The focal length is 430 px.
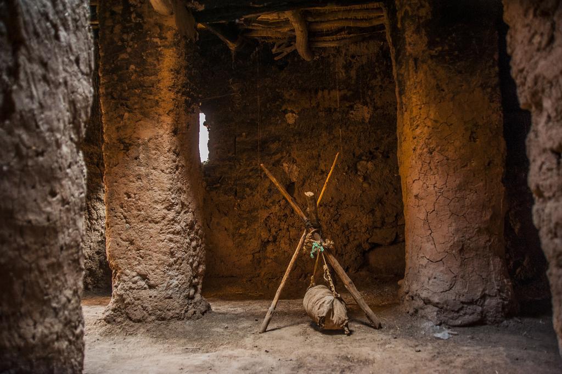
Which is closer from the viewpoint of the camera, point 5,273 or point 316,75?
point 5,273

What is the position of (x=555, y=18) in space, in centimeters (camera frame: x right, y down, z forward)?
(85, -52, 133)

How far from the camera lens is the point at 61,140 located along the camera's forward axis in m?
1.29

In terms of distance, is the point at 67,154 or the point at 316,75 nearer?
the point at 67,154

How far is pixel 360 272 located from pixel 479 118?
102 inches

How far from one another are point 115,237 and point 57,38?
2.43 metres

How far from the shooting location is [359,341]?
2.96 meters

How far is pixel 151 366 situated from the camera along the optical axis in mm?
2586

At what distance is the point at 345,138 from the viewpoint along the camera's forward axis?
210 inches

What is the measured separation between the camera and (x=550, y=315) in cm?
321

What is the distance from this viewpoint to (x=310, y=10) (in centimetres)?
443

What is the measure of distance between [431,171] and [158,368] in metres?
2.36

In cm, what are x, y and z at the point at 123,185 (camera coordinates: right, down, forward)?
(-128, -1, 347)

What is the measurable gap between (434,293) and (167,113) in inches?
99.2

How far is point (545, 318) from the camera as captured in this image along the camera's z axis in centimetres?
314

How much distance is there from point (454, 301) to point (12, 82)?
3041mm

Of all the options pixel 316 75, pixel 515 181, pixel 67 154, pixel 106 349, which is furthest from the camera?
pixel 316 75

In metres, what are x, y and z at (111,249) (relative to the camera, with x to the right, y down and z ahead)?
(-1.37, 0.50, 3.46)

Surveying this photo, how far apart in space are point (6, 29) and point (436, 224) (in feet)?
9.72

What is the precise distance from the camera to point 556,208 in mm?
1329

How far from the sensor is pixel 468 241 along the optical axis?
317cm

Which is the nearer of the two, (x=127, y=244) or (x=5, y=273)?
(x=5, y=273)

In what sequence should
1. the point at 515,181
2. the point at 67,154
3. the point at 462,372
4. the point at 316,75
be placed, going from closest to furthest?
1. the point at 67,154
2. the point at 462,372
3. the point at 515,181
4. the point at 316,75
